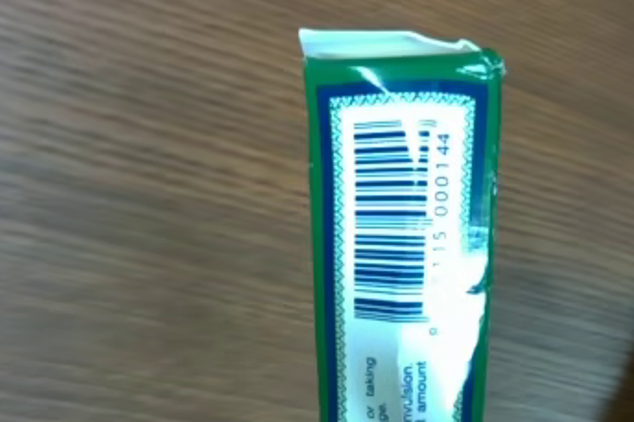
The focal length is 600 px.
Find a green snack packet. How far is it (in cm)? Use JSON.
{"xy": [404, 87], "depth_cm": 6.7}
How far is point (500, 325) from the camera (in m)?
0.175
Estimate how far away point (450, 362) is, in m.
0.075
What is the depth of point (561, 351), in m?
0.182
